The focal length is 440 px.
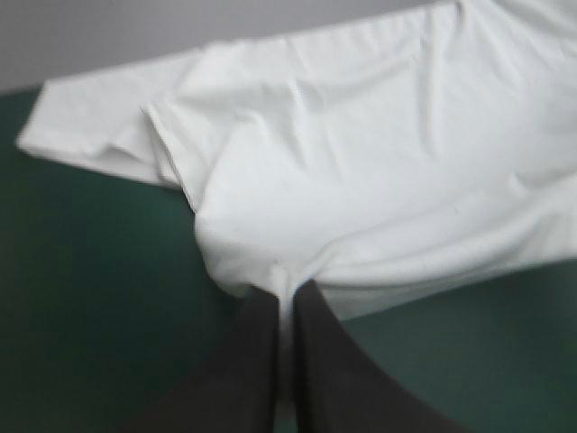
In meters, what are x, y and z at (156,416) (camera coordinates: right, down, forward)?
(-0.018, 0.030, 0.061)

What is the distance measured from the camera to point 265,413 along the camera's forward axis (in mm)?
67

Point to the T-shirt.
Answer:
(379, 170)

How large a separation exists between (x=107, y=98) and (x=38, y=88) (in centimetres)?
5.7

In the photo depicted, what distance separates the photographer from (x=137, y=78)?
0.39m

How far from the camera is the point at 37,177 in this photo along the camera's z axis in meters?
0.34

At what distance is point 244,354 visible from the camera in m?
0.08

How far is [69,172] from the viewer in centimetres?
34.5

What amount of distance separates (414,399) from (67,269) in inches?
12.16

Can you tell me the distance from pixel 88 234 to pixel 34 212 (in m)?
0.04

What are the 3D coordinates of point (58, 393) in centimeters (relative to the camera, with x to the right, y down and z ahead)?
(-14.7, 12.9, 29.2)

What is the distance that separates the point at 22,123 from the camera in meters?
0.36

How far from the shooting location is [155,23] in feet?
1.32

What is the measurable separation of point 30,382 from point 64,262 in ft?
0.26

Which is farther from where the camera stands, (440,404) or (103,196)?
(103,196)

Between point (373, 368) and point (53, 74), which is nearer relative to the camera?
point (373, 368)

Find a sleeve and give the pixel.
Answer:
[100, 125]

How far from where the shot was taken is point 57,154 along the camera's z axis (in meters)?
0.34
